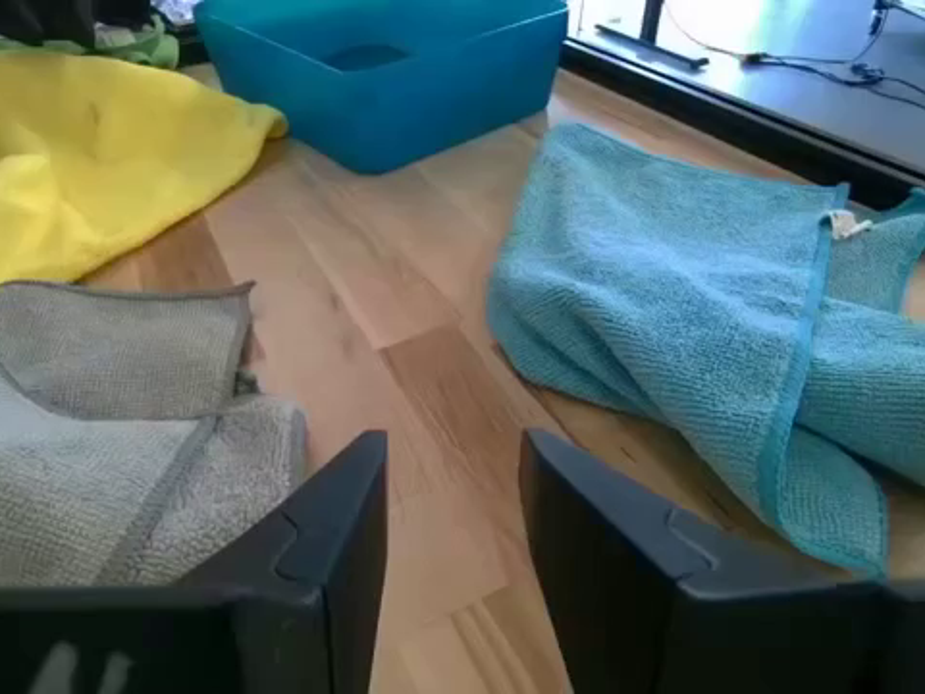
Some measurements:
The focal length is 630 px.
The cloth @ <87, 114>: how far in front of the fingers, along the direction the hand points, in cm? 36.1 centimeters
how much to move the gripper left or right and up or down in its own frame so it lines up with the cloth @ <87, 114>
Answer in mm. left: 225 millimeters / up: 57 millimeters
